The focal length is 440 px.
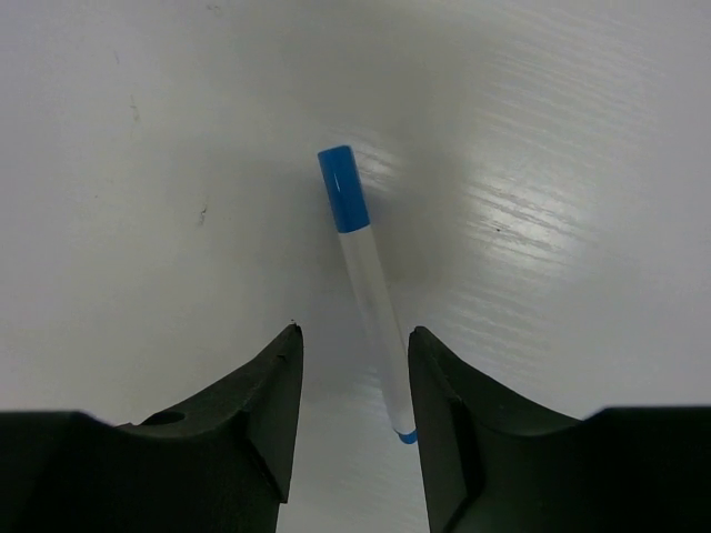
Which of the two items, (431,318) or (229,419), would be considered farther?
(431,318)

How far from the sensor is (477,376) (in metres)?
0.097

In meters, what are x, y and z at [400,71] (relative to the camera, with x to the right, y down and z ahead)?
(0.013, -0.069, 0.150)

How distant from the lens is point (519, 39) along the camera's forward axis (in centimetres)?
14.4

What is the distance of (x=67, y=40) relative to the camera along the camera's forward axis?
16.0cm

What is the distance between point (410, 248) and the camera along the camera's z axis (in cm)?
16.6

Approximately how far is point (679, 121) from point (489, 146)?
0.205ft

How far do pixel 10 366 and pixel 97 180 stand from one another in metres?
0.104

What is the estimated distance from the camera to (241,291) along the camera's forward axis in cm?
17.8

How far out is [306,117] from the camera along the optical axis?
15.8cm

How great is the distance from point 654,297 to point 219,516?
16.5cm

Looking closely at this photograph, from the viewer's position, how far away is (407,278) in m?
0.169

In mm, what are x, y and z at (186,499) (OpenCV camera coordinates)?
(-23, 29, 55)

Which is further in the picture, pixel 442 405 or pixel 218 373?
pixel 218 373

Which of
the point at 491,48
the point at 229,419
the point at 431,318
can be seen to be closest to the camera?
the point at 229,419

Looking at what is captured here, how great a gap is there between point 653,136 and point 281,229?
13.6 centimetres

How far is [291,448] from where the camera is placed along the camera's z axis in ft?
0.385

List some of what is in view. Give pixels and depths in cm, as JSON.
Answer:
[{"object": "blue cap", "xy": [344, 193], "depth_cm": 15.4}]
